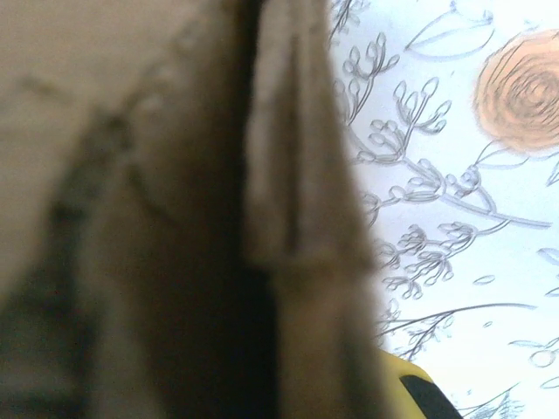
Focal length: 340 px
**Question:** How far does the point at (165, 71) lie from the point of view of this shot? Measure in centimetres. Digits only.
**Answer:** 13.3

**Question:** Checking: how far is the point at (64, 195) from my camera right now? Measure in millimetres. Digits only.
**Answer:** 154

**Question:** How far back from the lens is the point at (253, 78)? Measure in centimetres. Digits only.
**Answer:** 12.7

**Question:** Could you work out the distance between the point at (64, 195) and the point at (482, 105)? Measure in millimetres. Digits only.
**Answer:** 174

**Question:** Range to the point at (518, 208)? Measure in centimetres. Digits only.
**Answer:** 12.0

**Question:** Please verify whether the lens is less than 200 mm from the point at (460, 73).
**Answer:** Yes

